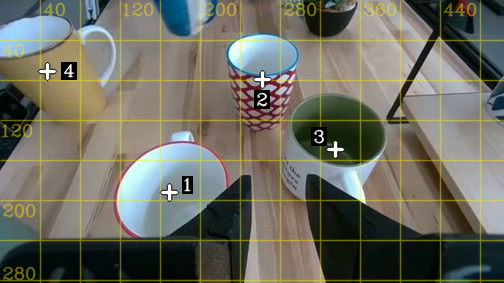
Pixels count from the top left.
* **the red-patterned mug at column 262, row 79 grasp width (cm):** 7.4
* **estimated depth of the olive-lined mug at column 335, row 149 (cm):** 33.0
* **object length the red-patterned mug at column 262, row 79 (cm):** 12.3
